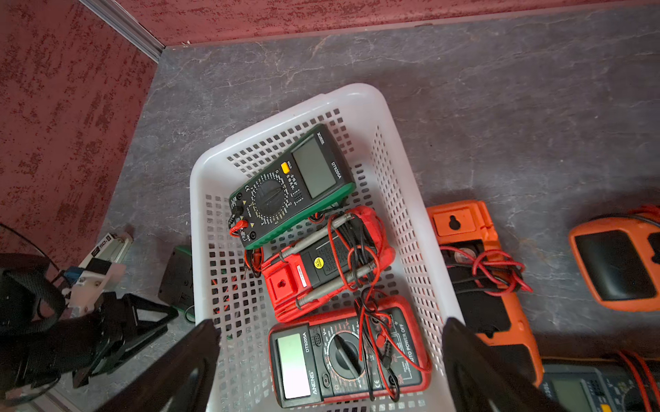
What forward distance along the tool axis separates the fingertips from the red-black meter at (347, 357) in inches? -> ~3.8 inches
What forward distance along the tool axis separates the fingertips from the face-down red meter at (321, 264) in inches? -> ~6.1 inches
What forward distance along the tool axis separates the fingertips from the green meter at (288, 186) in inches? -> ~7.9 inches
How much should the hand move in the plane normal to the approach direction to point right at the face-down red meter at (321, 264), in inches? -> 0.3 inches left / 3.9 inches down
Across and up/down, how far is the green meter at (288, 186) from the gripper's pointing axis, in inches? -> 1.9 inches left / 0.9 inches down
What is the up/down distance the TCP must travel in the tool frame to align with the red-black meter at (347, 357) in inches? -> 6.7 inches down
